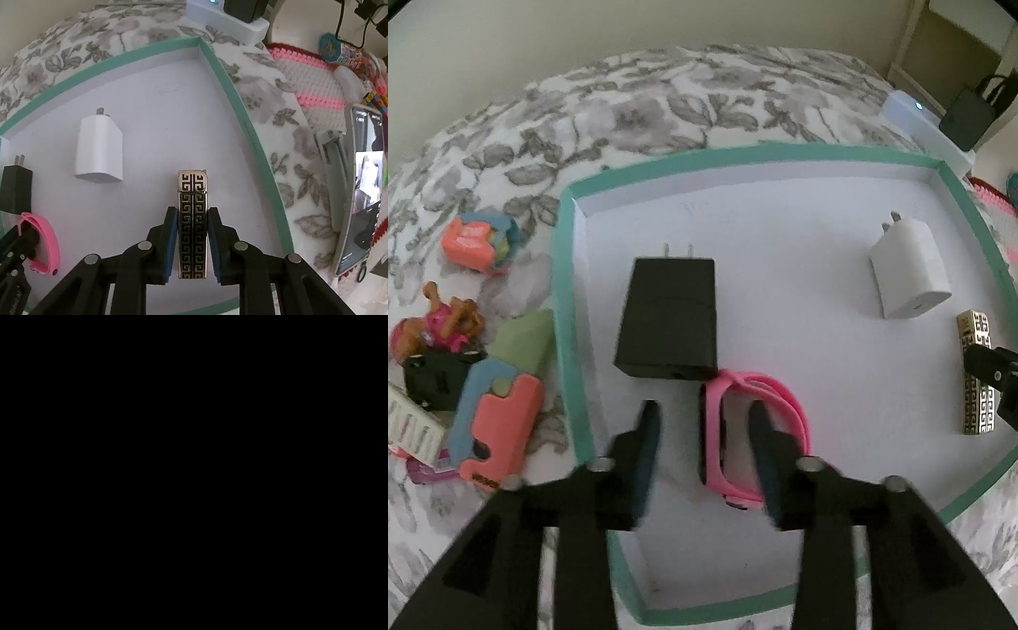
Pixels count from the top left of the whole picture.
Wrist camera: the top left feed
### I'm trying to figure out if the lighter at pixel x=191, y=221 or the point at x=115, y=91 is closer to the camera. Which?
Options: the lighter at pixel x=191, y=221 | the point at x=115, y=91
the lighter at pixel x=191, y=221

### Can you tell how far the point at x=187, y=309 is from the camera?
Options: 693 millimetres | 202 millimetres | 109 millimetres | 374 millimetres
109 millimetres

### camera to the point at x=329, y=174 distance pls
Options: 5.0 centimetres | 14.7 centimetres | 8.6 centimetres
14.7 centimetres

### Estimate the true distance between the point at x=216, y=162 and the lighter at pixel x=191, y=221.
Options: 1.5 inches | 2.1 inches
2.1 inches

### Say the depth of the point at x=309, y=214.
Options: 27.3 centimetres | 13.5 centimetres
13.5 centimetres

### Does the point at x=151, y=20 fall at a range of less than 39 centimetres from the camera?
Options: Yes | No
Yes

